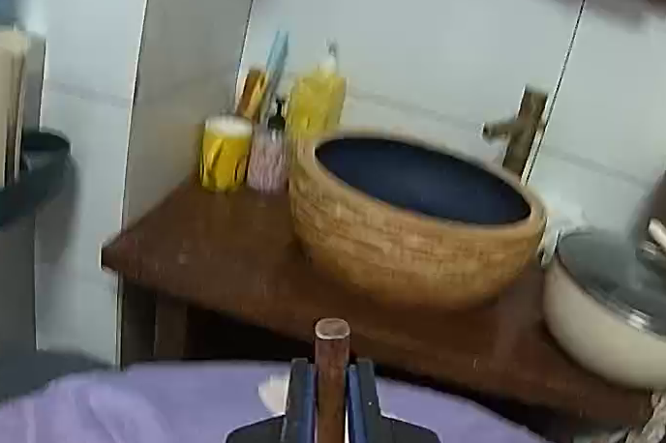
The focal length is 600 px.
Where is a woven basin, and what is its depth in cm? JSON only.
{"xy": [406, 220], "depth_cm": 70.3}
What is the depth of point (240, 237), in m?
0.88
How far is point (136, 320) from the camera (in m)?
0.94
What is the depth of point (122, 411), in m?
0.50
